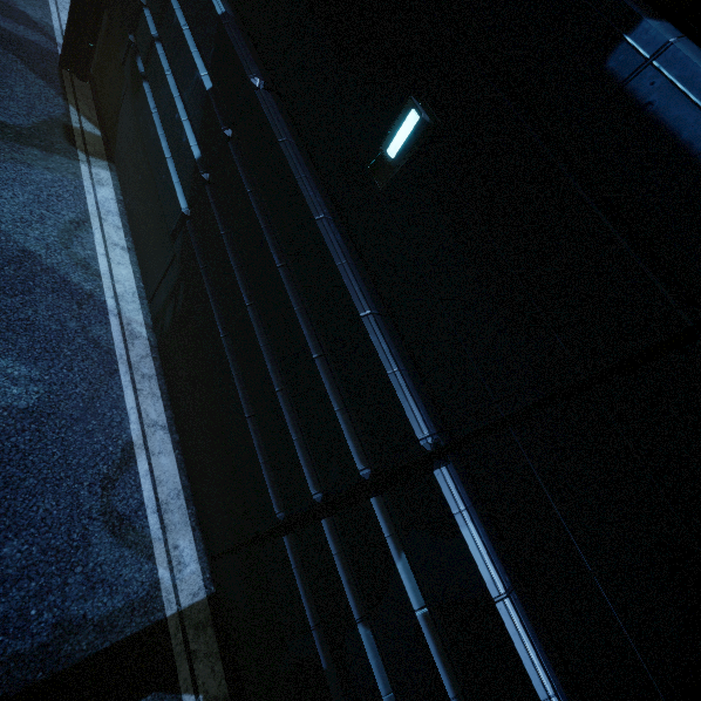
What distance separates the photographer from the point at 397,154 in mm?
4043

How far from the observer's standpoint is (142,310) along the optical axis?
924 centimetres

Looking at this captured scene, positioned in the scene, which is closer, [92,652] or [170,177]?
[92,652]

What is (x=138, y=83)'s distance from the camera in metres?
9.11

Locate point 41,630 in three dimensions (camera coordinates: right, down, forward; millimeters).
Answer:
(-4452, 4036, 5510)

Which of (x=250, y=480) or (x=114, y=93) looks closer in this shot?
(x=250, y=480)

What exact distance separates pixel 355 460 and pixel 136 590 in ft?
16.5

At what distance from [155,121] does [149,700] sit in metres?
10.9

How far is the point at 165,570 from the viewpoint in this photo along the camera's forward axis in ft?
22.3

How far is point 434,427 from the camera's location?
3914 millimetres

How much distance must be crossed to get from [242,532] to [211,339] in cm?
338

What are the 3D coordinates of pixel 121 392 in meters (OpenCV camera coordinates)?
(-4.78, 0.87, 7.93)

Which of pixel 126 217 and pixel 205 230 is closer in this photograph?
pixel 205 230

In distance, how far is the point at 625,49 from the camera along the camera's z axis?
2594 millimetres

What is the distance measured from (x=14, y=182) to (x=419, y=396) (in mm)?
10797

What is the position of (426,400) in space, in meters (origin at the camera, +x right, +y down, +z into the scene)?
(0.83, 0.54, 4.09)

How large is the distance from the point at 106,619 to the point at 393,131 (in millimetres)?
8150

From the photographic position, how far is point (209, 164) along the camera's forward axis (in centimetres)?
680

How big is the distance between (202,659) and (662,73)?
939 cm

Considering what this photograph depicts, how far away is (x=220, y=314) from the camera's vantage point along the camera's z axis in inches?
261

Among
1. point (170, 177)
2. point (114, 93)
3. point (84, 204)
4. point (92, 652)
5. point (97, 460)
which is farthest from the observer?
point (114, 93)

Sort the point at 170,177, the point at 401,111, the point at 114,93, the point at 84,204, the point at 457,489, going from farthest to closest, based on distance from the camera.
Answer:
the point at 114,93
the point at 84,204
the point at 170,177
the point at 401,111
the point at 457,489

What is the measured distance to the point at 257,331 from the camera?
5.77 m
